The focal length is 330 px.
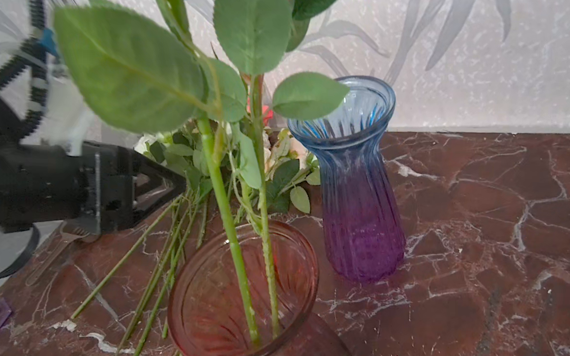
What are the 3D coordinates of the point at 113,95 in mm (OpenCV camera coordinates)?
(-54, -24, 113)

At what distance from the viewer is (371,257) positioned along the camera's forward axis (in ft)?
1.224

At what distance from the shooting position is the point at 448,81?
22.20 inches

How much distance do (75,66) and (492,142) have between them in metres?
0.582

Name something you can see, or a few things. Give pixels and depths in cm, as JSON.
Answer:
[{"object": "blue-and-purple vase", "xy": [356, 186], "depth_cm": 32.3}]

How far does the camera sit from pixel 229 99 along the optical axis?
18.5cm

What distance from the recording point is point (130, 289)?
0.533 meters

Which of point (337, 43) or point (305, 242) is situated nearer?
point (305, 242)

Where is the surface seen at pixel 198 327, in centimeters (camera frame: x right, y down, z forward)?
(-5.5, 9.1, 20.7)

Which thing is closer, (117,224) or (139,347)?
(117,224)

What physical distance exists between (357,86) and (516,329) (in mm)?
297

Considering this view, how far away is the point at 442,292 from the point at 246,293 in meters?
0.279

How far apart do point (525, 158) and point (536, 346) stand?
284 mm

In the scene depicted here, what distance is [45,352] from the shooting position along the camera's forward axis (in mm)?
493

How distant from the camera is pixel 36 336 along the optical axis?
521 millimetres

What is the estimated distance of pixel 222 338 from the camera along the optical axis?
0.690 ft

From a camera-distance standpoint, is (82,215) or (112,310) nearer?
(82,215)

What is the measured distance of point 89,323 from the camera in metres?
0.506
